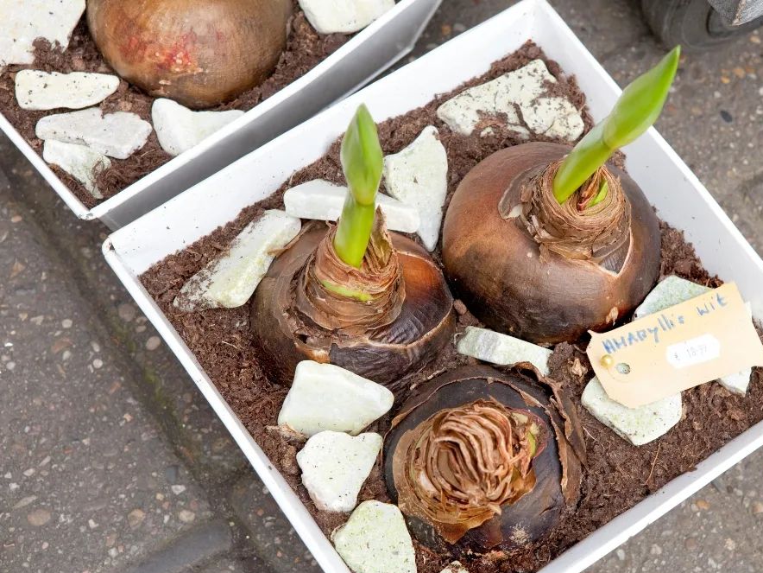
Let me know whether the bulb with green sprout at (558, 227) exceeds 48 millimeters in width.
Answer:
Yes.
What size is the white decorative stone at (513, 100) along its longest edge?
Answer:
64 millimeters.
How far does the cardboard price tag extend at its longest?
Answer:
74 millimeters.
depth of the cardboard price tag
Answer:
613 millimeters.
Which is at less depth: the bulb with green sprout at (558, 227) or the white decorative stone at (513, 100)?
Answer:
The bulb with green sprout.
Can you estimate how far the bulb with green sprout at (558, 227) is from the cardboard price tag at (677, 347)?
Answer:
99 millimeters.
